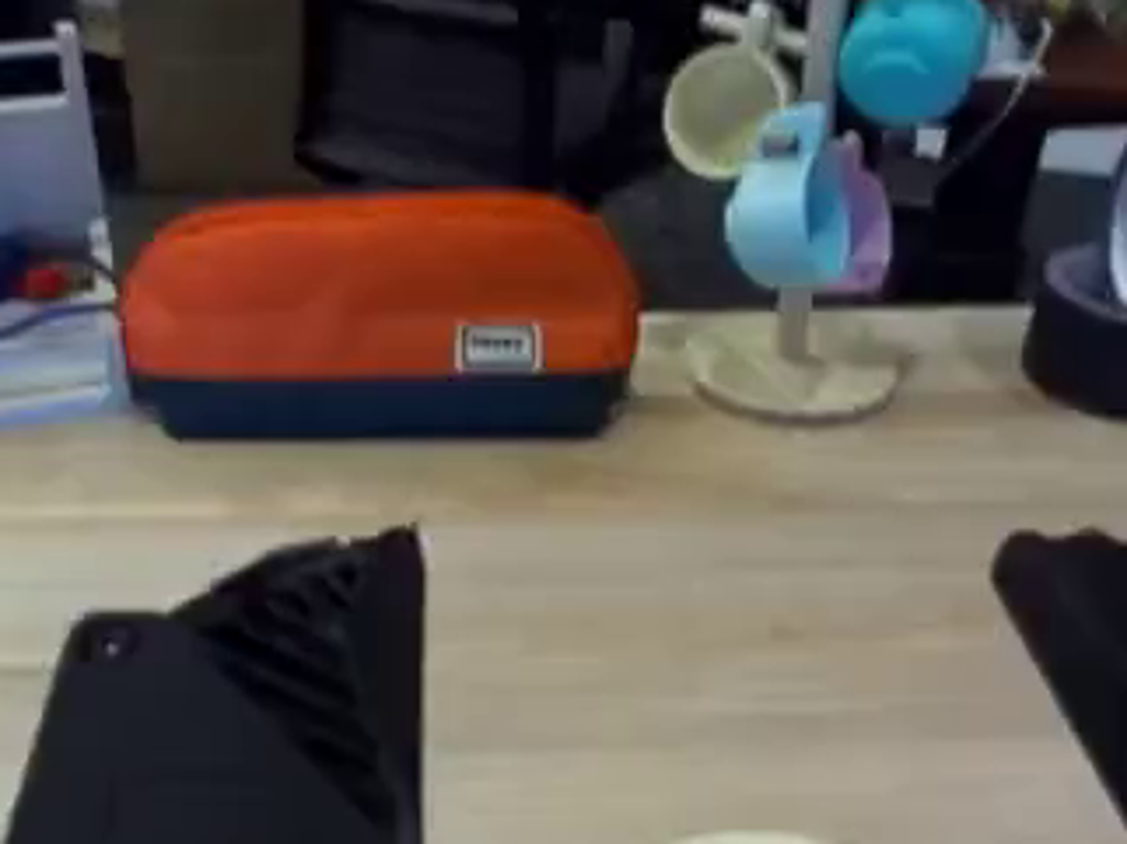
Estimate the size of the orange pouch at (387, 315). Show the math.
Actual size ≈ 22.9 cm
Endpoints: (124, 315), (635, 315)
Size in pixels = 635 − 124 = 511 px
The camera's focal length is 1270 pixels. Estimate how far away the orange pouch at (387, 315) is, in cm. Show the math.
Depth = focal length × actual size / size in pixels = 1270 × 22.9 / 511 = 56.9 cm
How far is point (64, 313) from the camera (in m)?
0.595
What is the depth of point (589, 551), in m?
0.509
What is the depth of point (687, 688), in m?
0.443
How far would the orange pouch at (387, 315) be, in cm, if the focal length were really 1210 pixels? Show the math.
Depth = focal length × actual size / size in pixels = 1210 × 22.9 / 511 = 54.2 cm
